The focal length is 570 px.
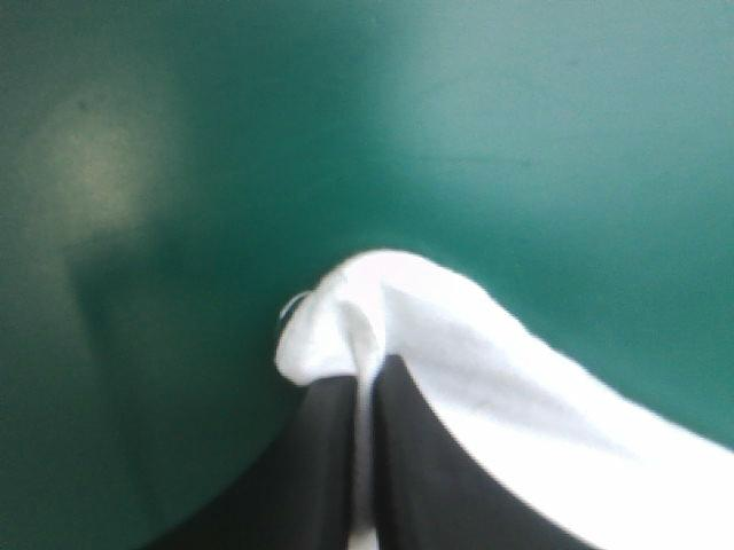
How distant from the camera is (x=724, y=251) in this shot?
115mm

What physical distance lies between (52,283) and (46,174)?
0.021 metres

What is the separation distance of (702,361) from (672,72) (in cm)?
6.4

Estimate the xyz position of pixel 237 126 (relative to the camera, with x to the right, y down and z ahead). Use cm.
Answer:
(-2.2, -2.1, 10.0)

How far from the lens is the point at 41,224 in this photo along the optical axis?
0.104m

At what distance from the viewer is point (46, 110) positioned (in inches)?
3.82

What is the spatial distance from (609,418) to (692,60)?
2.81 inches

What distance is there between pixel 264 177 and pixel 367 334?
35 millimetres

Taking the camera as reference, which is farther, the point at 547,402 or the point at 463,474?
the point at 547,402

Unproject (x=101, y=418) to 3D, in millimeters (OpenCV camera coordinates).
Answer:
(-55, 36, 121)

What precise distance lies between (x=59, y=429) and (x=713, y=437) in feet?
0.477

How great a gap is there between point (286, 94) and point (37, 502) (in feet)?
0.353

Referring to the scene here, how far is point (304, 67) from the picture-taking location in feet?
0.317

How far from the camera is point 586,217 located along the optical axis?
0.364 feet

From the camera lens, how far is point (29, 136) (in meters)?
0.098

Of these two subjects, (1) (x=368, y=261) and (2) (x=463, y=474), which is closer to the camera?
(2) (x=463, y=474)

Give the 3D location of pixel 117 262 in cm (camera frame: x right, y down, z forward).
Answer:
(-4.6, 0.3, 10.8)

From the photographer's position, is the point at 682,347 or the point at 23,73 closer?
the point at 23,73

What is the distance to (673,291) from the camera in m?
0.118

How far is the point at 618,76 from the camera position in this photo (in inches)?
3.97

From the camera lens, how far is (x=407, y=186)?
10.6cm
